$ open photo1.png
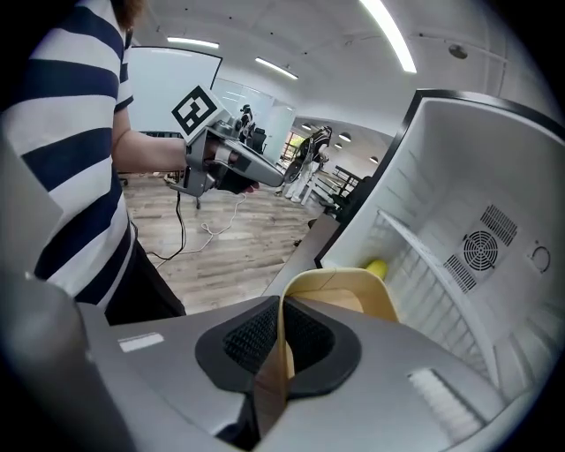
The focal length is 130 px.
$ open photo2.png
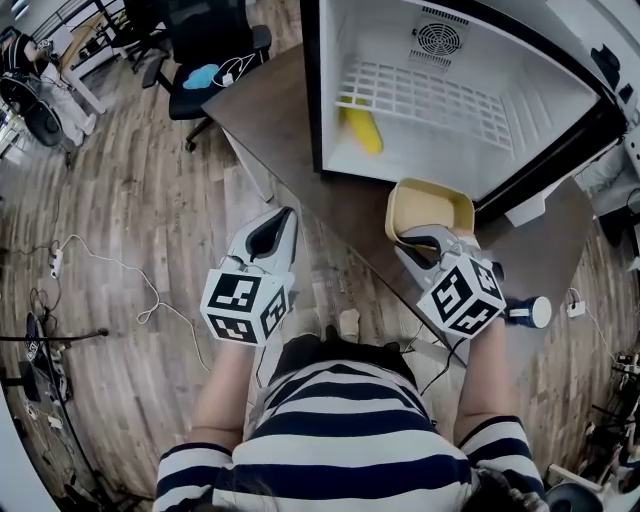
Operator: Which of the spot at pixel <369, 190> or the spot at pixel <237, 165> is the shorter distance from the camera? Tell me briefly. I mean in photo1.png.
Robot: the spot at pixel <237, 165>
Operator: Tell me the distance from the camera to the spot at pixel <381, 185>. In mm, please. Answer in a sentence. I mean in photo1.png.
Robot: The camera is 206 millimeters from the spot at pixel <381, 185>.
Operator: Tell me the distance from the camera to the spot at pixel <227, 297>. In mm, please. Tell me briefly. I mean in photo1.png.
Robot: About 894 millimeters.
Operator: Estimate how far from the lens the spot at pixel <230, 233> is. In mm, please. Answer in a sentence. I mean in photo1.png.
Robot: That's 1424 millimeters.
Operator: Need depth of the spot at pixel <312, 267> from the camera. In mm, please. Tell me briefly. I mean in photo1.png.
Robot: Around 375 millimeters.
